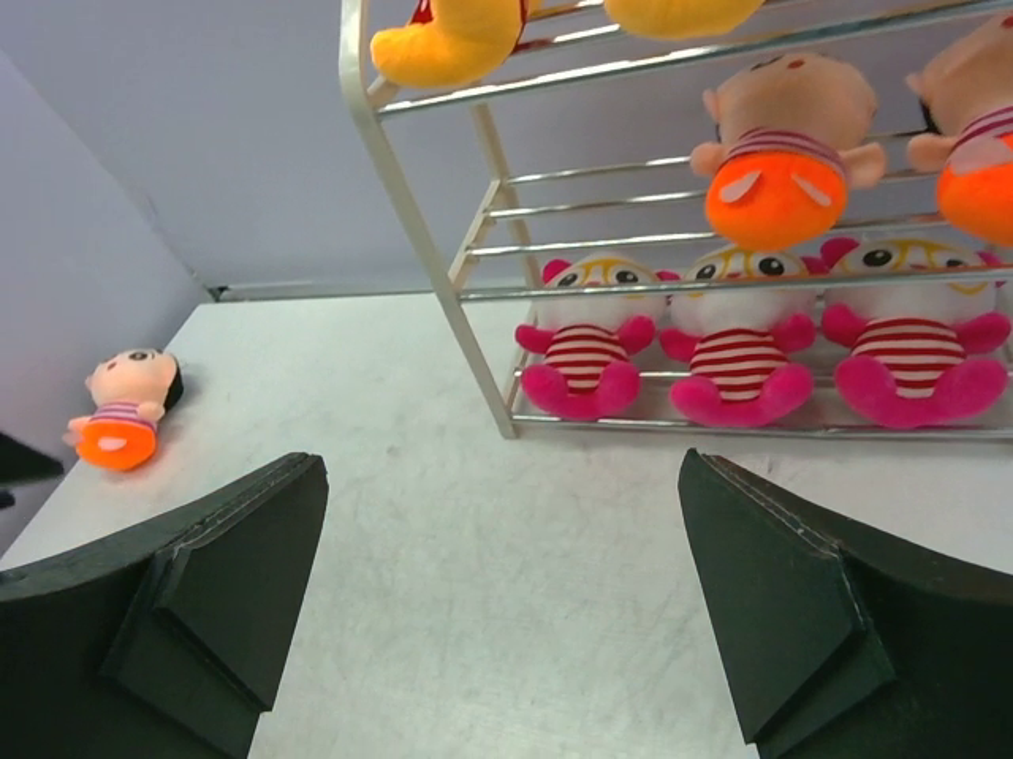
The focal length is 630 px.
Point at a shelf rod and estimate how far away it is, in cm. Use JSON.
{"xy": [564, 79], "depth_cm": 35.2}
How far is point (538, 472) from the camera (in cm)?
60.7
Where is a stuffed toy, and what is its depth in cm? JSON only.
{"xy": [793, 117], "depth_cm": 41.3}
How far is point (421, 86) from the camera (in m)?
0.380
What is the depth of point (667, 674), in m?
0.456
